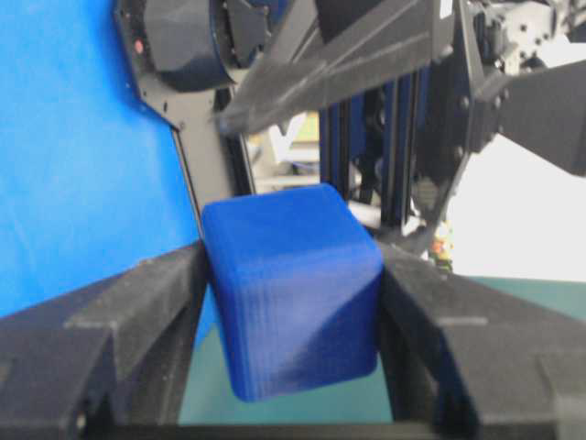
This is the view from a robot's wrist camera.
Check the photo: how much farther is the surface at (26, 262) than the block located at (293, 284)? 33.6 centimetres.
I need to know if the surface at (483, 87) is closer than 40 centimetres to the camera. Yes.
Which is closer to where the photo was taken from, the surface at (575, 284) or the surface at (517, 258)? The surface at (575, 284).
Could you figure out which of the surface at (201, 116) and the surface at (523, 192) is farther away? The surface at (523, 192).
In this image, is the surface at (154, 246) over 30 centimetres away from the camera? Yes.
